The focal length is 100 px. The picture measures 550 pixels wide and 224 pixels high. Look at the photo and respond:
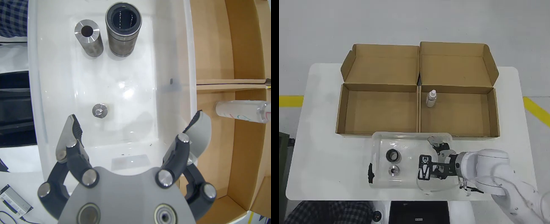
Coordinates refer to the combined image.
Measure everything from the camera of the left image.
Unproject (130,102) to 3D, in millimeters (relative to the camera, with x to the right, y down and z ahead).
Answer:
(-4, -11, 216)

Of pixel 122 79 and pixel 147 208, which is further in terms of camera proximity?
pixel 122 79

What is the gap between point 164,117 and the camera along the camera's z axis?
0.20 m

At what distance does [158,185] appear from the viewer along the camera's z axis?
54mm

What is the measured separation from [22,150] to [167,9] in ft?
2.22

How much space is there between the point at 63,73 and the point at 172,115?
0.722 feet

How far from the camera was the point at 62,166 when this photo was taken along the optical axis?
77 mm

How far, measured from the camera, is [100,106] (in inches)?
6.45

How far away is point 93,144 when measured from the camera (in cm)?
21.2

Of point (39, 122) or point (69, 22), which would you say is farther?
point (69, 22)

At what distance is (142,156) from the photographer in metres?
0.23

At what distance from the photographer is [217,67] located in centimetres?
23.3

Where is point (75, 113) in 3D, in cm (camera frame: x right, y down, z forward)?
(-11.6, 1.2, 20.2)

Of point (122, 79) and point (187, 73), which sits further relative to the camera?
point (122, 79)

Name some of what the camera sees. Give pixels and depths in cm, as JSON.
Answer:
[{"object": "steel cylinder", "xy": [89, 41], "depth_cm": 15.1}, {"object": "white bottle", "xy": [239, 111], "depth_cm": 18.3}, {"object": "black-ended linear bearing", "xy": [122, 30], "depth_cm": 13.7}]

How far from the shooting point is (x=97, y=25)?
0.15 meters

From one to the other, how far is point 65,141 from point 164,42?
0.21 meters

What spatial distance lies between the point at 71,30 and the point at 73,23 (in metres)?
0.01
